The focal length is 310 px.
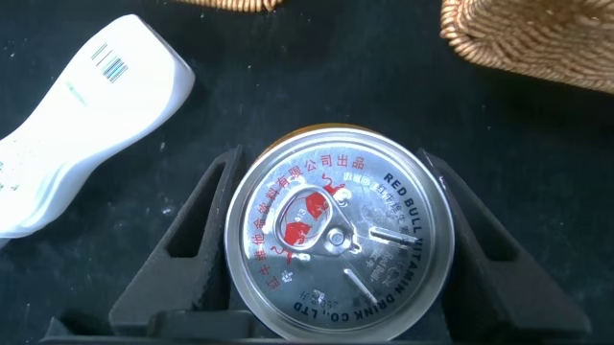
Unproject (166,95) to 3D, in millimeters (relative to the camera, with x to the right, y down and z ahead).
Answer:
(-64, -37, 143)

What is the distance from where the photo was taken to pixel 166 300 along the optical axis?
0.239 ft

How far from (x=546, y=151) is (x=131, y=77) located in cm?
20.7

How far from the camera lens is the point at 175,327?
65 millimetres

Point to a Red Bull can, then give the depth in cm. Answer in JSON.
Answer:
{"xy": [341, 230], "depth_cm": 9.0}

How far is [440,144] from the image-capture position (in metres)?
0.163

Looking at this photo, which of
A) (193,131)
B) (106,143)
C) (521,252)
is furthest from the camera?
(193,131)

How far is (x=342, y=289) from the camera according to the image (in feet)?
0.293

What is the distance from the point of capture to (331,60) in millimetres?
164

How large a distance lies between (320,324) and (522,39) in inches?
5.64

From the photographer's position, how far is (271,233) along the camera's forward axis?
91 millimetres

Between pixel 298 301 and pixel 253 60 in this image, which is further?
pixel 253 60

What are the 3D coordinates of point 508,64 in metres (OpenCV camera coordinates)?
(0.102, -0.056, 0.154)

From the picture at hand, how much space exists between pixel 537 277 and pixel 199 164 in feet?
0.499

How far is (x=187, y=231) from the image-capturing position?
9.5 cm

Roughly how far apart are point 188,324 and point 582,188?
0.197 meters

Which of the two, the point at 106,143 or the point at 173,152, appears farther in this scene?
the point at 173,152

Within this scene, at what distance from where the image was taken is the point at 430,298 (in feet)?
0.288
